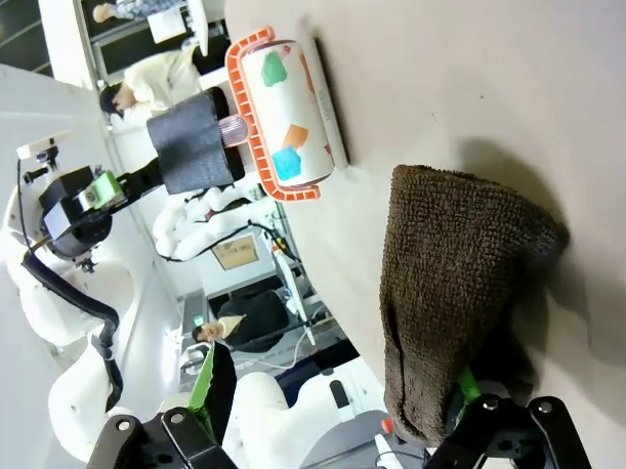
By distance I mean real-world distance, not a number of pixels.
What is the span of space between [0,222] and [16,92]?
1.53 metres

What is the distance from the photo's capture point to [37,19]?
4164mm

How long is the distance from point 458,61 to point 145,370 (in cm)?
420.6

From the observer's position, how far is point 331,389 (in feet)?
2.24

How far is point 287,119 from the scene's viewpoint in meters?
0.26

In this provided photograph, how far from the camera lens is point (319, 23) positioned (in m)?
0.24

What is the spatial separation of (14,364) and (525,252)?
2602 mm

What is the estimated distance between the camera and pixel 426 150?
17.7cm

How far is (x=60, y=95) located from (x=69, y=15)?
2.17 m

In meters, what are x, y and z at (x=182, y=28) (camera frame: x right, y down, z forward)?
(-1.805, -2.857, 4.409)

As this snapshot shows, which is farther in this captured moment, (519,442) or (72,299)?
(72,299)

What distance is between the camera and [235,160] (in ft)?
1.03

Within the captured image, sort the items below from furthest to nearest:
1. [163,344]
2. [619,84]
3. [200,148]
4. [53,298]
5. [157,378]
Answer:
[163,344], [157,378], [53,298], [200,148], [619,84]

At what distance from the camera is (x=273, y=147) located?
0.27 m

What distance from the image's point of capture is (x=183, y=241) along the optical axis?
2.14 m

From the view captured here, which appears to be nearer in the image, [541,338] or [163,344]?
[541,338]

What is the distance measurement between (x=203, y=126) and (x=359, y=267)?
0.682ft

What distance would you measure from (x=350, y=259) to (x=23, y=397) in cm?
238.0

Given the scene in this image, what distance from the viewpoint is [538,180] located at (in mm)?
112

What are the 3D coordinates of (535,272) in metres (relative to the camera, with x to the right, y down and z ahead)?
(0.087, 0.015, 0.128)

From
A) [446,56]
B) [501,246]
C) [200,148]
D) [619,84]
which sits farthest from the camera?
[200,148]

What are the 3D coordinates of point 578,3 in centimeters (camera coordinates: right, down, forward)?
(7.0, -6.1, 6.6)

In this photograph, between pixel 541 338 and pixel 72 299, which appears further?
pixel 72 299
